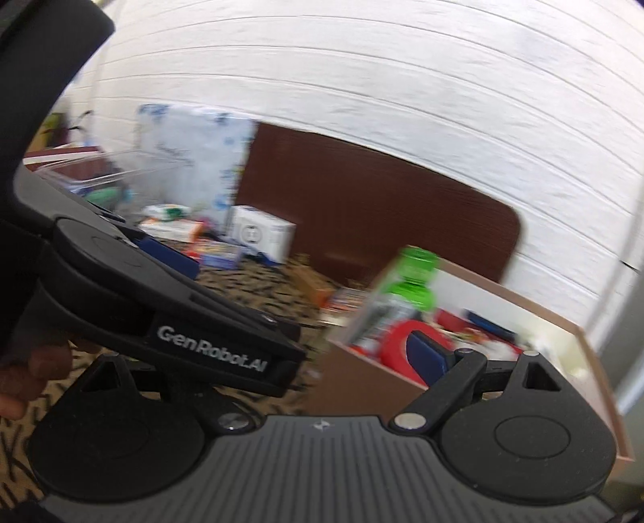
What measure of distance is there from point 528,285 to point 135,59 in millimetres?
1231

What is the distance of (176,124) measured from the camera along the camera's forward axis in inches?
24.08

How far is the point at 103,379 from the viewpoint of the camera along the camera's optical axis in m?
0.067

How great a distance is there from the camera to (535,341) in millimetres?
349

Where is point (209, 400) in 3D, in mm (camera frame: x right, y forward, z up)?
(-27, 63, -33)

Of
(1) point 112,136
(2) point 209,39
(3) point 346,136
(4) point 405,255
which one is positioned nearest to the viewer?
(4) point 405,255

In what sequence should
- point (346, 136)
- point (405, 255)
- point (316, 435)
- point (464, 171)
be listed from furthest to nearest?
point (346, 136)
point (464, 171)
point (405, 255)
point (316, 435)

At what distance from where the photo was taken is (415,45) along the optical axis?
0.383 meters

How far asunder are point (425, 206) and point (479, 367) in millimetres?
365

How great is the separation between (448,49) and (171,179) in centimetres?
65.4

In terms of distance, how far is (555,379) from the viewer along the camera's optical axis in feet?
0.216

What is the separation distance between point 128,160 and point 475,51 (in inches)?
32.93

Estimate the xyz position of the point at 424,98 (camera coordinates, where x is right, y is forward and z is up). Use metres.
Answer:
(0.160, 0.406, 0.259)

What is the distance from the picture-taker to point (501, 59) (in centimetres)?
33.0

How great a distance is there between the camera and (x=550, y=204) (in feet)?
1.176

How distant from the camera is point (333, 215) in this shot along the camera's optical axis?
48.2cm

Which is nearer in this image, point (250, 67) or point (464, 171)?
point (464, 171)

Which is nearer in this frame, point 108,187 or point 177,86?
point 108,187

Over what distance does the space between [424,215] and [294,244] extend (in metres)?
0.230

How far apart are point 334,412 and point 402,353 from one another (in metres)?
0.071

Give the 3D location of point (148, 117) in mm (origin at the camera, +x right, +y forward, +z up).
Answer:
(-487, 663, 405)

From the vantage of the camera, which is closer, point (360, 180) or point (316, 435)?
point (316, 435)

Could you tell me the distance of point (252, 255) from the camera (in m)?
0.524
